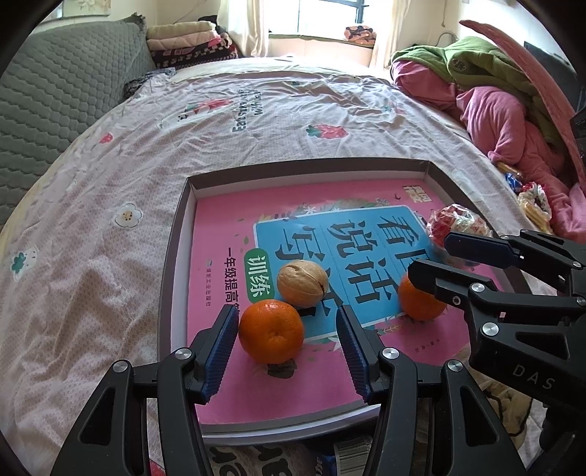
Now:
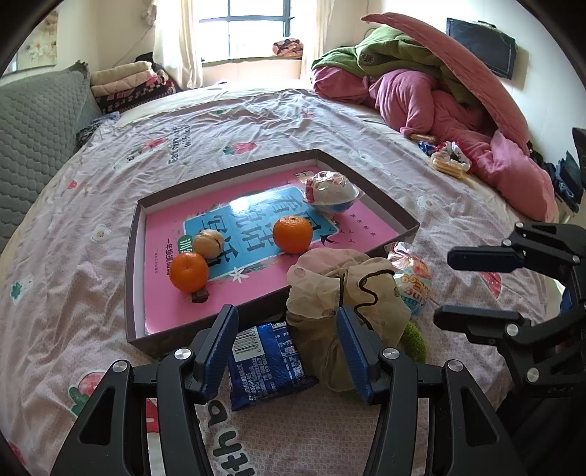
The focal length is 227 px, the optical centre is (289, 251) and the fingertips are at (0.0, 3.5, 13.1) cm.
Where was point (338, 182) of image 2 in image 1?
[484, 234]
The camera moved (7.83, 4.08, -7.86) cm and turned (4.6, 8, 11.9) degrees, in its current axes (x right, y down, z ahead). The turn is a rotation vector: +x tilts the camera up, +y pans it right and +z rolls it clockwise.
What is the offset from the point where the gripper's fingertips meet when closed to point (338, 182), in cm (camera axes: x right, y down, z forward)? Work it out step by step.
Match in image 1: (484, 234)
Lens distortion: too large to triangulate
Depth ~ 23.3 cm
Right of the camera ~ 5.3 cm
Down from the camera ~ -7.4 cm
Offset = (right, down, depth) - fingertips = (5.3, -7.4, 23.3) - (0.0, 3.5, 13.1) = (5.3, -10.9, 10.2) cm
Would the fingertips close on that exact spot? no
